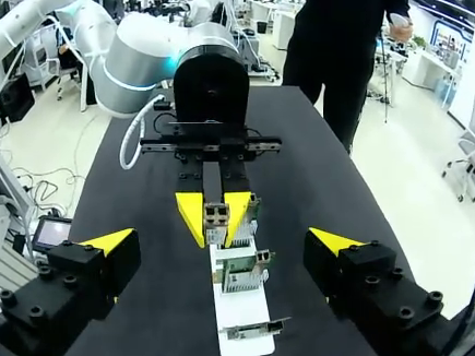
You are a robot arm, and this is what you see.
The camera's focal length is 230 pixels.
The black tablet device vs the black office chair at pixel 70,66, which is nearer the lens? the black tablet device
